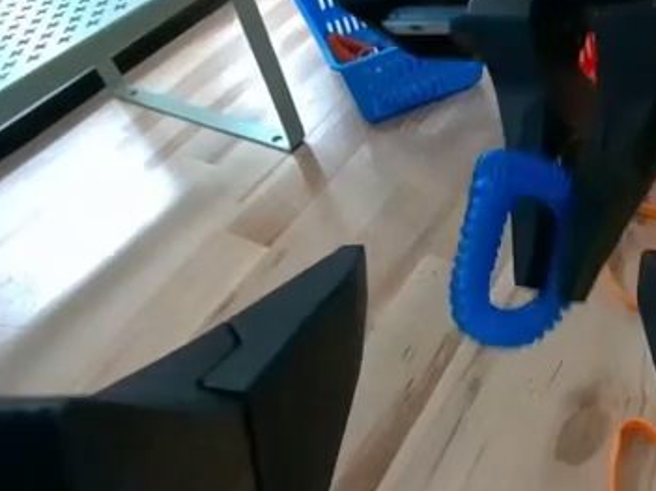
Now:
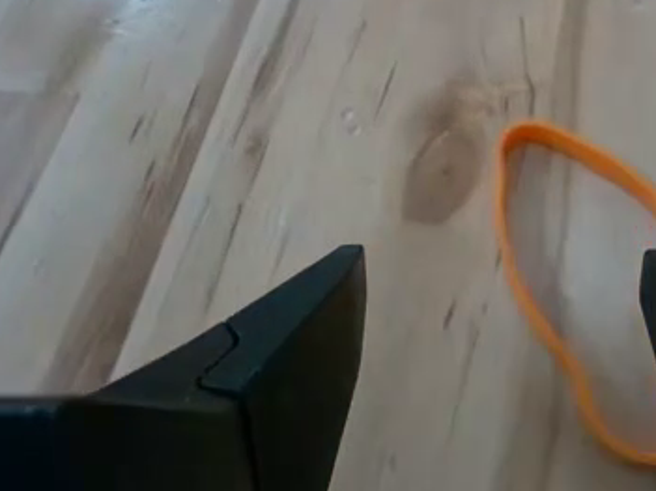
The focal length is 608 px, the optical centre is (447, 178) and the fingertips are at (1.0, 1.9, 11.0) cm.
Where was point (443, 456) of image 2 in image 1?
out of view
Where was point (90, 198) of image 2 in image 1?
[373, 389]
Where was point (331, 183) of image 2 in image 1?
[515, 422]
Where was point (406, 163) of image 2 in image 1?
[562, 421]
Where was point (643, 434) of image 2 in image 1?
out of view
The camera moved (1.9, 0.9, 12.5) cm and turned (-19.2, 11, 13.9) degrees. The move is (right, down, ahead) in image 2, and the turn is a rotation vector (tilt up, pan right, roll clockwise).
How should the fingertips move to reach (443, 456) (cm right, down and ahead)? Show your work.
In image 1: out of view, so can't triangulate
Depth ≈ 11.7 cm
Right of the camera = (x - centre x) × depth / focal length = (443 - 447) × 11.7 / 608 = -0.1 cm
Down from the camera = (y - centre y) × depth / focal length = (456 - 178) × 11.7 / 608 = 5.3 cm
From the fingertips = (right, down, depth) - fingertips = (-0.1, 5.3, 11.7) - (1.0, 1.9, 11.0) = (-1.1, 3.4, 0.7) cm
Between the fingers? no
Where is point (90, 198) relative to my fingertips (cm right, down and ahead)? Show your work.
In image 1: (373, 389)
Lens distortion: small
Corrected for the turn = (373, 389) rotated by (19.2, -11, -13.9) degrees = (287, 207)
Parallax in x = 287 - 90 = 197 px
Pixels from centre = 287 - 447 = -160 px
Depth = (focal length × move right - pixels from centre × move ahead) / parallax = (608 × 1.9 - (-160) × 12.5) / 197 = (1155.2 - (-2000)) / 197 = 3155.2 / 197 = 16.0 cm
Right of the camera = (x - centre x) × depth / focal length = (90 - 447) × 16.0 / 608 = -9.4 cm
Down from the camera = (y - centre y) × depth / focal length = (198 - 178) × 16.0 / 608 = 0.5 cm
From the fingertips = (right, down, depth) - fingertips = (-9.4, 0.5, 16.0) - (1.0, 1.9, 11.0) = (-10.4, -1.4, 5.0) cm
Between the fingers? no
